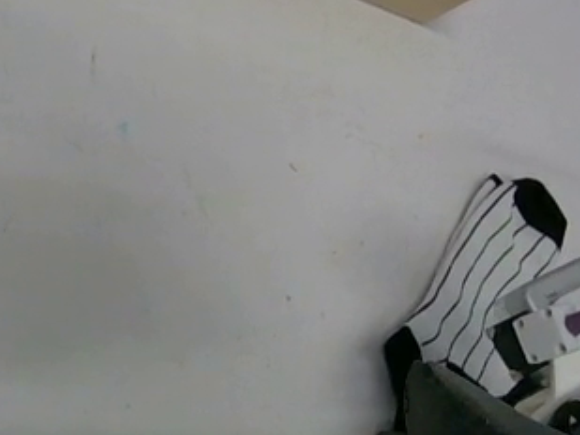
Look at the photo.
camera range to pixel <130, 102> - 14.9in.
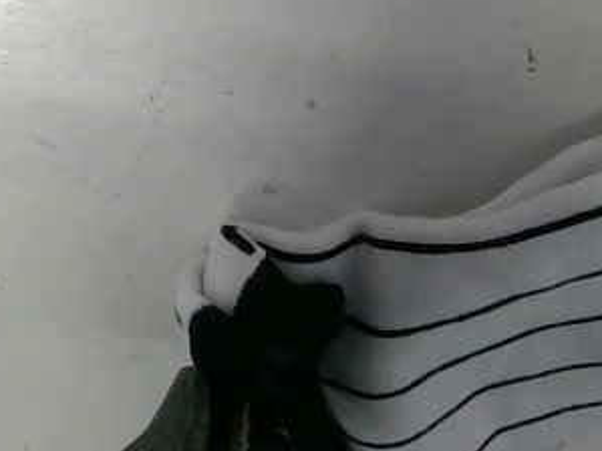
camera range to pixel <528, 160> - 5.5in.
